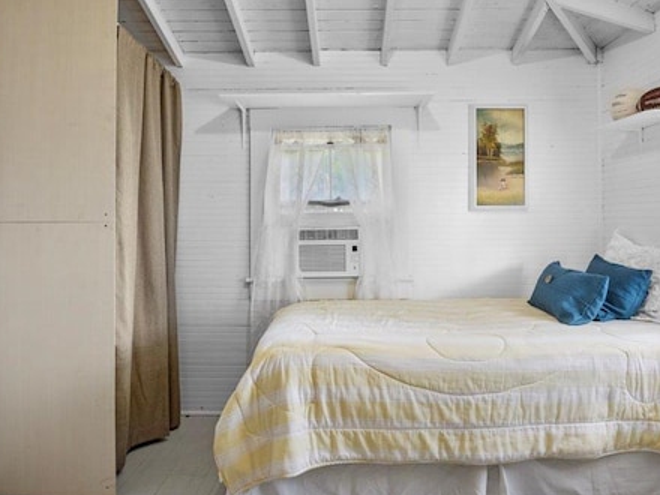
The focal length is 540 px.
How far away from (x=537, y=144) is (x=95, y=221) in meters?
2.87

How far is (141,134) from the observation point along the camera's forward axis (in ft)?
10.2

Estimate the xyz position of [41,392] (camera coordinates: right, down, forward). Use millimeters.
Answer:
(-1348, 677, 2540)

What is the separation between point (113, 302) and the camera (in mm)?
2546

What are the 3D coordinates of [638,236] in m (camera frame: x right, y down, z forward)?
(1.92, -0.07, 3.29)

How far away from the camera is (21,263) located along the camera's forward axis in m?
2.55

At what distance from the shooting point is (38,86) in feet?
8.35

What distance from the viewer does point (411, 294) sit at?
372cm

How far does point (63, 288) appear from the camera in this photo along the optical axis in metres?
2.55

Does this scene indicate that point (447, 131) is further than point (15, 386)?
Yes

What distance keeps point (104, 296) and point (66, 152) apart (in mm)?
695

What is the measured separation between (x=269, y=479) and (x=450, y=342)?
928 millimetres

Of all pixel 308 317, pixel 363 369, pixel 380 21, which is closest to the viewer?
pixel 363 369

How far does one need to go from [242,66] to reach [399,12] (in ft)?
3.75

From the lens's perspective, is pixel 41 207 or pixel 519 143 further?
pixel 519 143

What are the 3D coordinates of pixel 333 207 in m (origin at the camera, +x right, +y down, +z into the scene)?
(0.03, -0.27, 3.66)

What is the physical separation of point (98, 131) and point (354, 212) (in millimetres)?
1709

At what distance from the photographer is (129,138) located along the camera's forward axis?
284 cm

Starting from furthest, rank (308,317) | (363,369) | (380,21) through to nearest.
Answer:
(380,21) > (308,317) > (363,369)

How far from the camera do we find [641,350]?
7.31 feet

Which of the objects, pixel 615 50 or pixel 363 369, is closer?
pixel 363 369

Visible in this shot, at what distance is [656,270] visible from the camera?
273 centimetres

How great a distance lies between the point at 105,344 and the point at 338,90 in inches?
88.3
